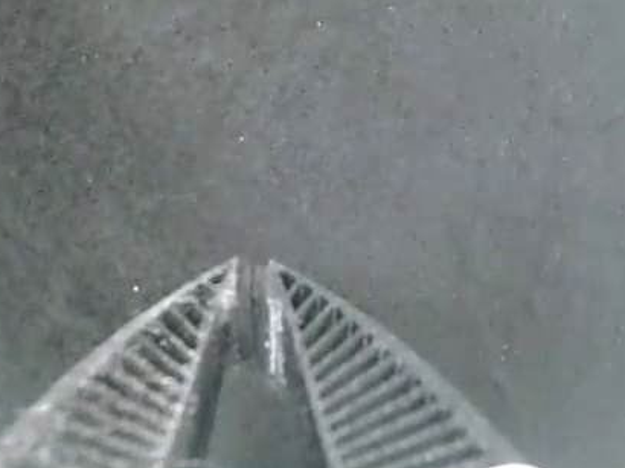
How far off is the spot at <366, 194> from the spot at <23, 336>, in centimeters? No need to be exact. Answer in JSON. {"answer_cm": 9}
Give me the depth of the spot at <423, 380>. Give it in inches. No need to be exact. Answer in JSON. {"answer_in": 4}
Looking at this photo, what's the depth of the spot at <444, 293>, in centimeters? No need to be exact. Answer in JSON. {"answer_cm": 19}
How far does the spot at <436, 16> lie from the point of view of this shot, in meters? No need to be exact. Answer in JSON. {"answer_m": 0.20}
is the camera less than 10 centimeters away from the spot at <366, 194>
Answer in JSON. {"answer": false}
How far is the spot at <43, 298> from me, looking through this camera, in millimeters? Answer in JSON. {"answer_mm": 150}
